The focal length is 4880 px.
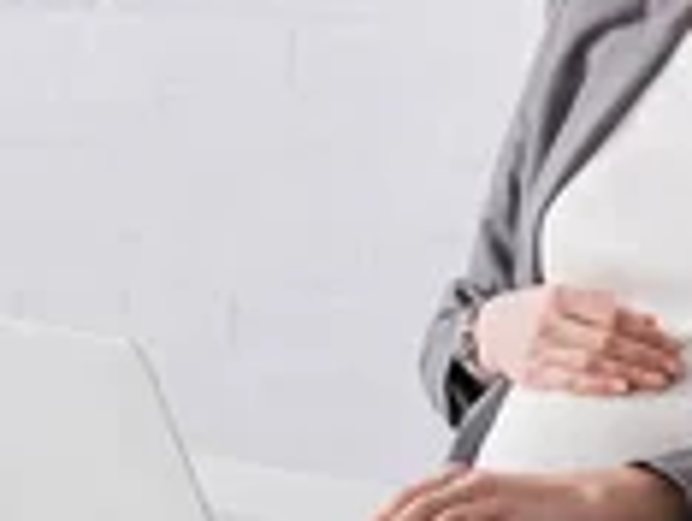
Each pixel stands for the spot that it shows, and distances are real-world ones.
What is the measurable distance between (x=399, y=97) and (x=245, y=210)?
24cm

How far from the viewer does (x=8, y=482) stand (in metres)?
2.72

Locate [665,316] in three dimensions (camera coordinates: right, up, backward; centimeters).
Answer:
(20, -4, -311)

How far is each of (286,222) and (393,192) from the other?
14 centimetres

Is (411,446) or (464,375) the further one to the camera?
(411,446)

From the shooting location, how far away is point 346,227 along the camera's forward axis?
4.93m

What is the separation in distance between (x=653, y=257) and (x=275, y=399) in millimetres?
1924

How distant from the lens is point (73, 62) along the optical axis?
5059 mm

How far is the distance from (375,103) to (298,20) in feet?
0.40

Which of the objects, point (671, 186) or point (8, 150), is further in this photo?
point (8, 150)

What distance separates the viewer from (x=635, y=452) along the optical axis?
3073 mm

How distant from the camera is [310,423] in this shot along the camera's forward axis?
16.4ft

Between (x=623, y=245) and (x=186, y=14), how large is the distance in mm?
1897

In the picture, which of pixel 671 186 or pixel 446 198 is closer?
pixel 671 186

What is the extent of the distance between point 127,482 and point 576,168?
63 cm

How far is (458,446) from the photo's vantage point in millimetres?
3208

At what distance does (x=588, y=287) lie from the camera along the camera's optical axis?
3151 millimetres

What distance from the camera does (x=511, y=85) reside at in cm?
477

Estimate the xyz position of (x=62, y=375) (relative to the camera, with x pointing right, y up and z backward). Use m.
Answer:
(-0.15, -0.06, -2.62)

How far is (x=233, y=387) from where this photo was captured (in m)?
5.04

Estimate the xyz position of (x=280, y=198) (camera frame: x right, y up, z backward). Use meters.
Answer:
(-0.07, 0.06, -4.97)
